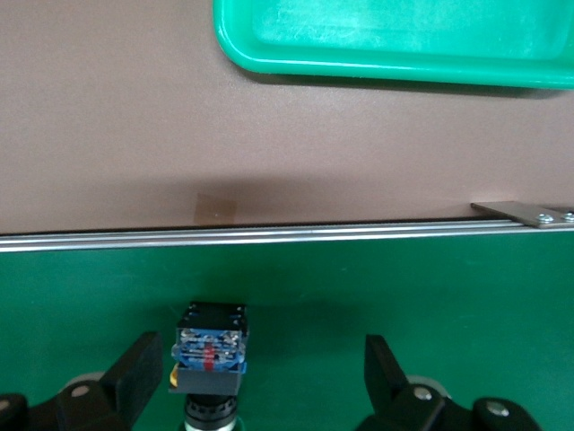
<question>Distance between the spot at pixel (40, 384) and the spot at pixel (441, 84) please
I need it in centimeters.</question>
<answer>About 31.8 centimeters apart.</answer>
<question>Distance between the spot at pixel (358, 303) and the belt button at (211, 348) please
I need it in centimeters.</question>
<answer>About 8.4 centimeters apart.</answer>
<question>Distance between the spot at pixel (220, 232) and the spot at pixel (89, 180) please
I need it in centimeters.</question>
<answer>About 12.3 centimeters apart.</answer>
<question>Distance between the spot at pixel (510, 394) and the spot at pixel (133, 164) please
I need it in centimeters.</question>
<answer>About 29.1 centimeters apart.</answer>
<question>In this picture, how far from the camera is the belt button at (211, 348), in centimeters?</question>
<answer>17.6 centimeters from the camera.</answer>
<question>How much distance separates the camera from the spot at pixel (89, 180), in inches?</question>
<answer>I'd estimate 9.8 inches.</answer>
